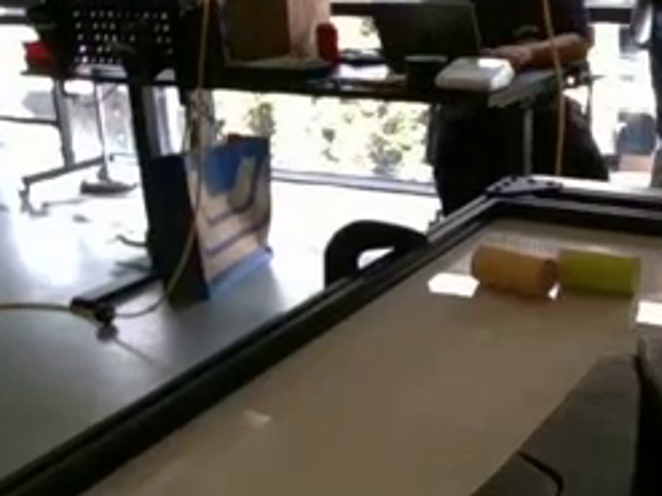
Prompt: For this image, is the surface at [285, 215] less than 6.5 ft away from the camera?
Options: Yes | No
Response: No

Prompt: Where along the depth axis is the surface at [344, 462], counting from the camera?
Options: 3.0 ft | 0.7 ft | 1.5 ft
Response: 1.5 ft

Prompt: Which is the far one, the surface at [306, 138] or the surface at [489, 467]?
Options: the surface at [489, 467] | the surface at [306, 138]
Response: the surface at [306, 138]

